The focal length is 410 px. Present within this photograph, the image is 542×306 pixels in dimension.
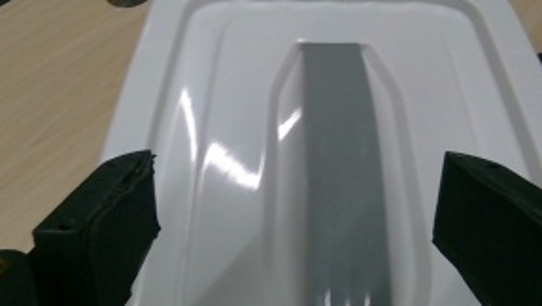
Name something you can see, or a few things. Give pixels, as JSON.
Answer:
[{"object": "handle", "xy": [344, 204]}]

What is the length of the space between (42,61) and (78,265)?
1.169 feet

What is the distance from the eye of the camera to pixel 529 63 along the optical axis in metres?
0.28

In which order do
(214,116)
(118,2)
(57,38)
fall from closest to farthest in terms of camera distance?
(214,116) < (57,38) < (118,2)

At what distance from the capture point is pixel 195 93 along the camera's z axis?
11.05 inches

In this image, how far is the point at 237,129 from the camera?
0.884 feet

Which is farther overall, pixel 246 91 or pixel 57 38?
pixel 57 38

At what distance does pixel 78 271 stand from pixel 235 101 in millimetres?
222

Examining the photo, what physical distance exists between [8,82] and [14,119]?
45 millimetres

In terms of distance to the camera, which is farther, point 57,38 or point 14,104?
point 57,38

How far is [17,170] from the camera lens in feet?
0.98

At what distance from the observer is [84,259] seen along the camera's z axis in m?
0.06

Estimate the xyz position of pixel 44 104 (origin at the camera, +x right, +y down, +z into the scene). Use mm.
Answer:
(-187, -40, 332)

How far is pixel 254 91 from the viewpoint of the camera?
11.18 inches

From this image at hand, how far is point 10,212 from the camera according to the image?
280 mm

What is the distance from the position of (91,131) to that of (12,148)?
0.199ft

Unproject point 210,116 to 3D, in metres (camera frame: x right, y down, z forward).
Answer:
(-0.040, -0.025, 0.274)

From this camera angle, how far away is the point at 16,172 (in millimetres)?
298
